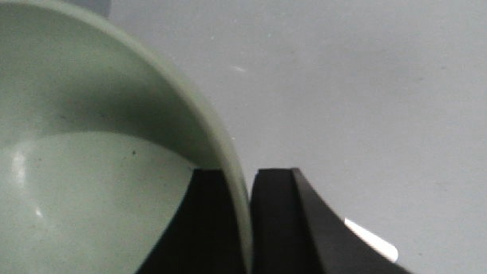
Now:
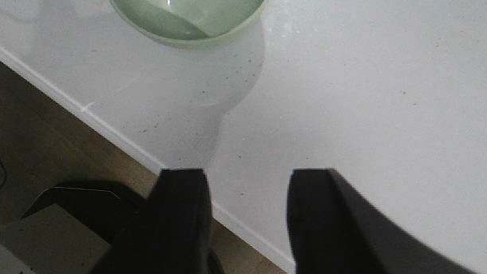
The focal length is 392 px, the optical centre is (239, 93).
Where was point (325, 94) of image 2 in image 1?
out of view
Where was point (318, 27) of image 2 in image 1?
[339, 194]
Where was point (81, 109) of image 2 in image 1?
out of view
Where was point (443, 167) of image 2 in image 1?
out of view
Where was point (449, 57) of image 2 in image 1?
out of view
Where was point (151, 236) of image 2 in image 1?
on the gripper
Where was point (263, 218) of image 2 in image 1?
out of view
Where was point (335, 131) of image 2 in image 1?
out of view
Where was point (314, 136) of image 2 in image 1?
out of view
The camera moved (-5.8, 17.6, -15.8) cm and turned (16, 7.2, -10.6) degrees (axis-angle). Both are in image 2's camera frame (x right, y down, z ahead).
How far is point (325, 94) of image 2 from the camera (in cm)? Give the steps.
Match in image 1: out of view, so can't triangulate
Depth: about 33.2 cm
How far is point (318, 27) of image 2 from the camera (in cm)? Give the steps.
Match in image 1: (339, 194)
Lens distortion: small
With the camera's turn undone = (339, 194) rotated by (-16, -7.2, 10.6) degrees = (264, 334)
Parallax in y = 334 - 27 = 307 px
Pixels from centre = 334 - 93 = 241 px
Depth = (focal length * move down - pixels from centre * move ahead) / parallax = (392 * 17.6 - 241 * (-15.8)) / 307 = (6899.2 - (-3807.8)) / 307 = 10707 / 307 = 34.9 cm
